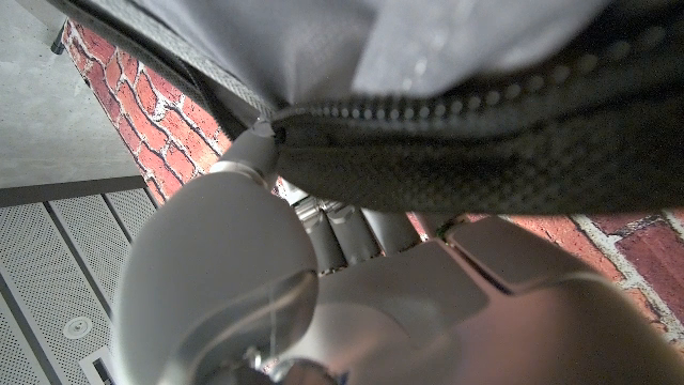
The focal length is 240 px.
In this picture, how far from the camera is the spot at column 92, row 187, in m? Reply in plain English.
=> The spot at column 92, row 187 has a depth from the camera of 1.167 m.
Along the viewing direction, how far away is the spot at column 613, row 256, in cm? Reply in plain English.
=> The distance from the camera to the spot at column 613, row 256 is 33.3 cm.
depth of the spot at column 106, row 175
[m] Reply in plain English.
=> The distance from the camera to the spot at column 106, row 175 is 1.222 m.
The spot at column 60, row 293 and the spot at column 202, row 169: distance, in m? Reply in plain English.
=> The straight-line distance between the spot at column 60, row 293 and the spot at column 202, row 169 is 0.902 m.
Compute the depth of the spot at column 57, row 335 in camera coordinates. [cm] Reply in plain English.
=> Measured from the camera, the spot at column 57, row 335 is 84.8 cm away.
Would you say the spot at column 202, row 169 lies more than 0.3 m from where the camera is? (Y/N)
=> Y
